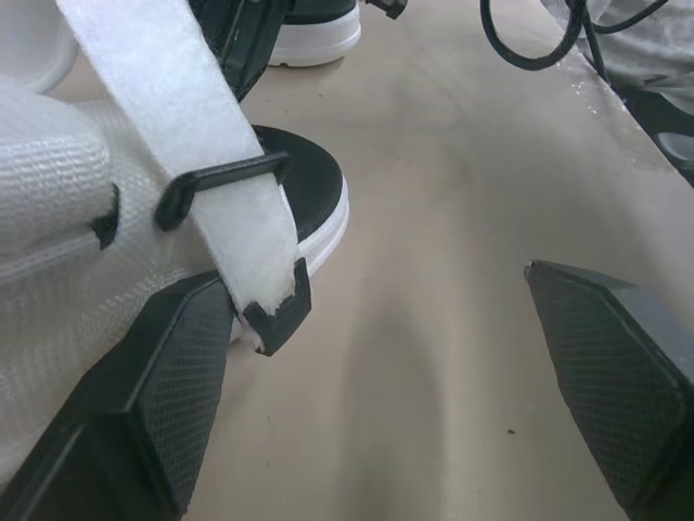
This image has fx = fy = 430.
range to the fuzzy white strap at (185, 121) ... 0.09 meters
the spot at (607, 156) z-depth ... 0.25 meters
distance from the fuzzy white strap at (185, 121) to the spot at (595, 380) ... 0.09 meters
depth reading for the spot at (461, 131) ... 0.26 meters
